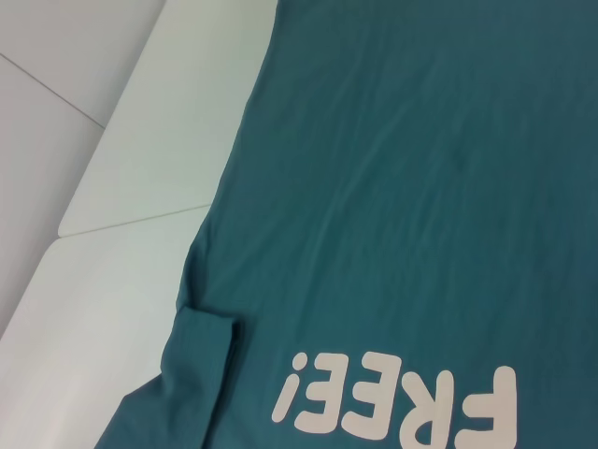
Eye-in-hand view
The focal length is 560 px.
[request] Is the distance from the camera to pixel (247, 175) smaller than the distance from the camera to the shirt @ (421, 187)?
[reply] No.
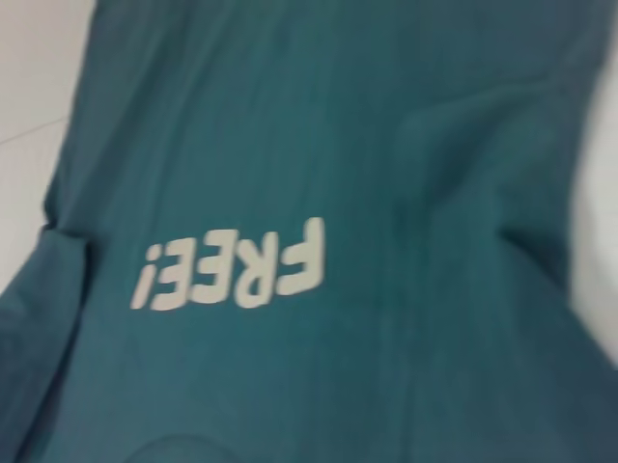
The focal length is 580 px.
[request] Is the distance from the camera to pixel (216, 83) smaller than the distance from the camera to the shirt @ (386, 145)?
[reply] No.
